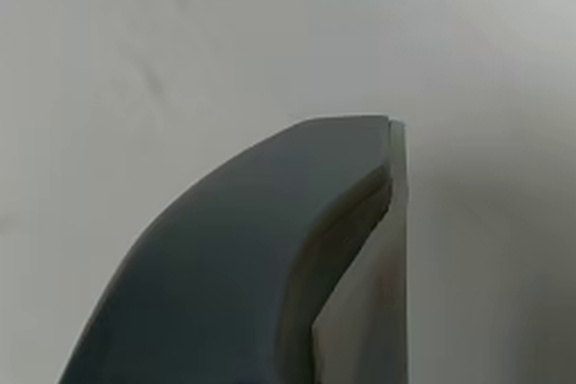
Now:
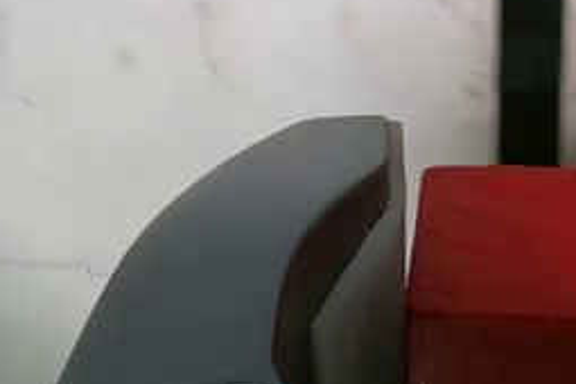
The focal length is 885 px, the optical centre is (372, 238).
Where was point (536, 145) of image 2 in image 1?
out of view
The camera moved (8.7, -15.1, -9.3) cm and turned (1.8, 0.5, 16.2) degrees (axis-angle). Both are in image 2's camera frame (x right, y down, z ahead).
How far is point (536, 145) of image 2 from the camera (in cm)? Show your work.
In image 1: out of view, so can't triangulate
Depth by eye ≈ 24.1 cm
